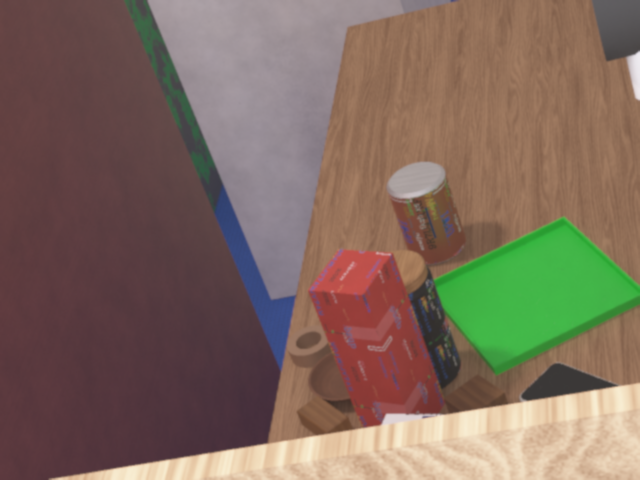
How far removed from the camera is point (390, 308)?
5.060 ft

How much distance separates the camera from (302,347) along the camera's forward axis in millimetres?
1808

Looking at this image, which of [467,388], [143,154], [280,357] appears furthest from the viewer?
[280,357]

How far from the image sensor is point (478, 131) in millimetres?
2094

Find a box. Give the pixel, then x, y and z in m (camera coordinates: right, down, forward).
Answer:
(375,336), at (0.056, 0.098, 1.528)

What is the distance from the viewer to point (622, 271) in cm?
172.3

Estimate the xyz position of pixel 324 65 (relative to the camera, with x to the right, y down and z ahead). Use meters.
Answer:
(0.009, -0.347, 3.008)

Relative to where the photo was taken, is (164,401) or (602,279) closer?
(602,279)

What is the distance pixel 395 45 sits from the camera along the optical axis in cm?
238.5

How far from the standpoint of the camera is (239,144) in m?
3.138

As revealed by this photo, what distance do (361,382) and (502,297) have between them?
262 mm

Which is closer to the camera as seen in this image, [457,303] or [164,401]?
[457,303]

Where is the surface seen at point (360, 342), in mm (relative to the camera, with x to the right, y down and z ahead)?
(41, 105, 1545)

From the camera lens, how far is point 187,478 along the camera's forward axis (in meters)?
0.866

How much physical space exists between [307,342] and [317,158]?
1360 mm

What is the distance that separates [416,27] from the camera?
241.3cm

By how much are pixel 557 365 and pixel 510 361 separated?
5.5cm

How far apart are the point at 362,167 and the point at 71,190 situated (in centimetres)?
42.2
